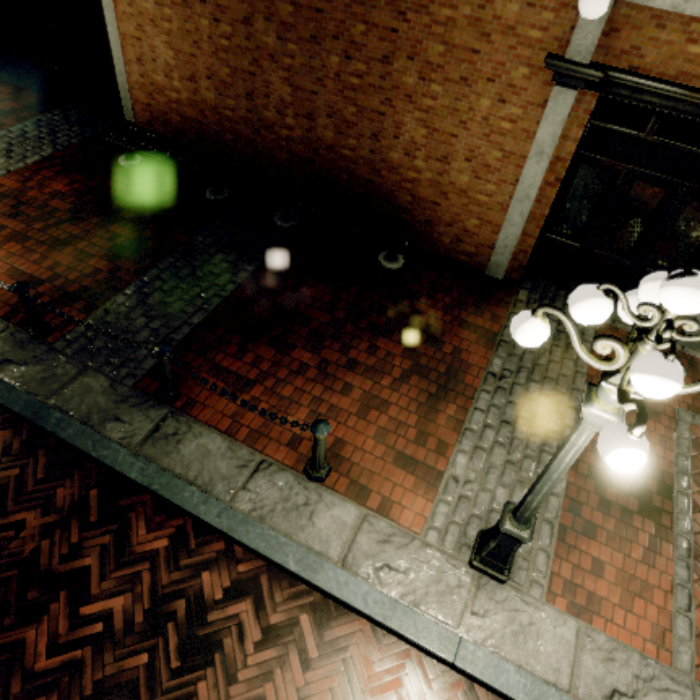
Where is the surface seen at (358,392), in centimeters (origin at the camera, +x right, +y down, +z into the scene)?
(11, 51, 662)

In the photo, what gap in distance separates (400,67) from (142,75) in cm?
503

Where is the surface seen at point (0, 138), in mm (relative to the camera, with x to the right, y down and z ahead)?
(-6689, -4064, 9684)

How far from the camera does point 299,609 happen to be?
505 cm

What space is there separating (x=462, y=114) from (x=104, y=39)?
41.2 ft

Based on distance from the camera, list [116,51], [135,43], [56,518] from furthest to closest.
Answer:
[116,51] > [135,43] > [56,518]

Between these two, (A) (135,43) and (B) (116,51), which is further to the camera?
(B) (116,51)

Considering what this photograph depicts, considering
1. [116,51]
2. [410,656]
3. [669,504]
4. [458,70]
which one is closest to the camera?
[410,656]

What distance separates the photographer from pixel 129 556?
5.20 meters

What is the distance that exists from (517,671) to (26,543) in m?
4.65

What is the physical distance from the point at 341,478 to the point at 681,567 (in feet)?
11.8

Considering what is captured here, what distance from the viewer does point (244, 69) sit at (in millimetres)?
8036

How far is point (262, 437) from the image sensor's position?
6050mm

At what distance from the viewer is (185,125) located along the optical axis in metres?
9.34

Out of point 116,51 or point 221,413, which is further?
point 116,51

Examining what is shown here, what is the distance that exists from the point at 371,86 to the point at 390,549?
616 cm

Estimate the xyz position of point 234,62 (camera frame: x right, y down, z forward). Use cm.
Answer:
(-186, -466, 804)

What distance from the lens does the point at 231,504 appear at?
5481mm

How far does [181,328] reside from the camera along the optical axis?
6977 millimetres

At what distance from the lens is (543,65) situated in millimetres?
6179

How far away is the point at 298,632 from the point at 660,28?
7326mm

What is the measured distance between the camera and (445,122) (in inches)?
283

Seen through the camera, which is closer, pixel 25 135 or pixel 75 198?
pixel 75 198
